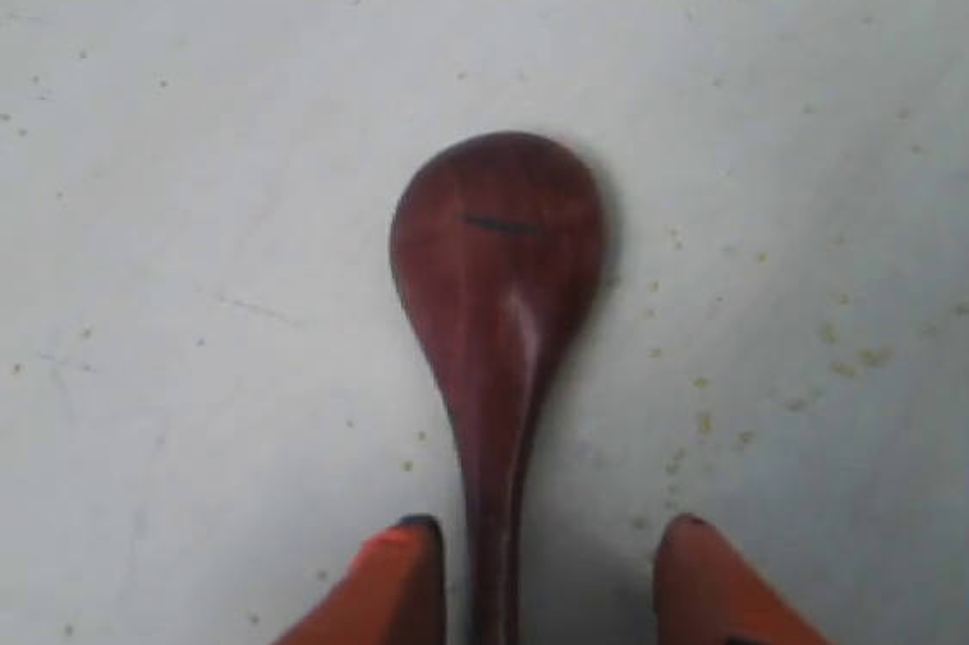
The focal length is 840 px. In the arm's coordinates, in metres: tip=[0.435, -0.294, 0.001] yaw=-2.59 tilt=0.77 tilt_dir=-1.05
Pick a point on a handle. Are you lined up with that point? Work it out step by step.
Handle: at (494, 544)
Where the gripper would land if lowered straight down: (556, 590)
Offset right in the picture ≈ -0.010 m
Offset up in the picture ≈ 0.005 m
Picture right, in the arm's axes = (cos(yaw), sin(yaw)) = (cos(-2.59), sin(-2.59)) = (-0.852, -0.524)
Picture up, in the arm's axes = (-sin(yaw), cos(yaw)) = (0.524, -0.852)
Move = offset right * picture right + offset up * picture up = -0.010 * (-0.852, -0.524) + 0.005 * (0.524, -0.852) = (0.011, 0.001) m
New position = tip + move = (0.435, -0.294) + (0.011, 0.001) = (0.446, -0.293) m
Distance to move = sqrt(0.011^2 + 0.001^2) = 0.011 m
Lined up (within 0.02 m)? 0.011 < 0.02, so yes
